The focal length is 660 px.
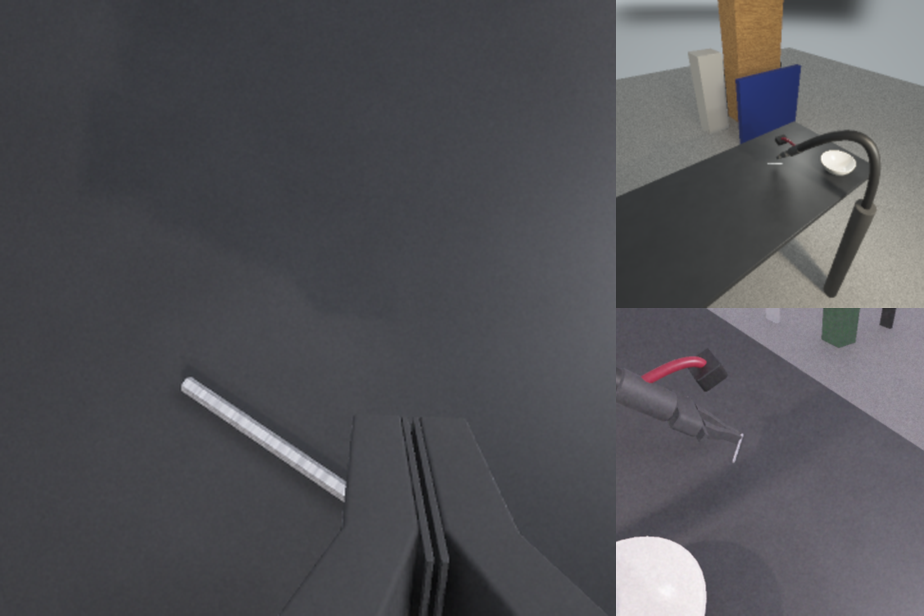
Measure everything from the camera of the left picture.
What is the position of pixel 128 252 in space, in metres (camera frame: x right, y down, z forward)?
(-0.048, -0.015, 0.179)

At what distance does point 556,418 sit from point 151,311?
10.3cm

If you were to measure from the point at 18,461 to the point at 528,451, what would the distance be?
0.393ft

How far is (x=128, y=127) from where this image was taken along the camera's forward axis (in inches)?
7.72

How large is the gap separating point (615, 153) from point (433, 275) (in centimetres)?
6.3

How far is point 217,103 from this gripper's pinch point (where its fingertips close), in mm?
128

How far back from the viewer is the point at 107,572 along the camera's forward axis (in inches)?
5.82

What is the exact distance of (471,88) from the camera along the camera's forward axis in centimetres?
19.1

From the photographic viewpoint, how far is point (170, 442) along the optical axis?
158 mm

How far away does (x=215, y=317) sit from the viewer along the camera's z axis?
0.557ft

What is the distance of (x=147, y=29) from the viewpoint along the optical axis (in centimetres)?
21.1

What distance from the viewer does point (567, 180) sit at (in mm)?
176

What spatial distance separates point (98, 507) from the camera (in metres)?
0.154

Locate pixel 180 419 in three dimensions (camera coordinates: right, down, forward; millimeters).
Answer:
(-31, 27, 160)

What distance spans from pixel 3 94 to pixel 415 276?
138mm

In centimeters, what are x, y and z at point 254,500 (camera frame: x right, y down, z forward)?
(-1.2, 4.4, 15.1)

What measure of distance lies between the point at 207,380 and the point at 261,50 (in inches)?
4.15

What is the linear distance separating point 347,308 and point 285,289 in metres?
0.017

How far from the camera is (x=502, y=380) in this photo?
156mm
